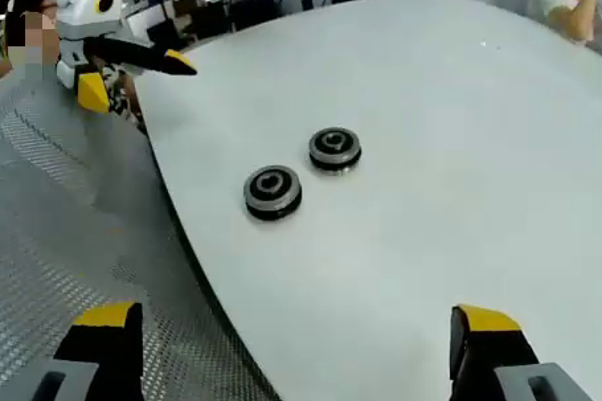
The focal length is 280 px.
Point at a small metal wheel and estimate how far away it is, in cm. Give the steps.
Position in the image: (273, 188)
Edge pixels: (244, 193), (301, 193)
Apparent span = 301 - 244 = 57 px
Actual span ~ 4.2 cm
Distance = focal length * actual span / apparent span = 280 * 4.2 / 57 = 20.6 cm
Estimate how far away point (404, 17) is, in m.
0.55
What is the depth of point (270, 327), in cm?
14.5
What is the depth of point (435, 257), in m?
0.16
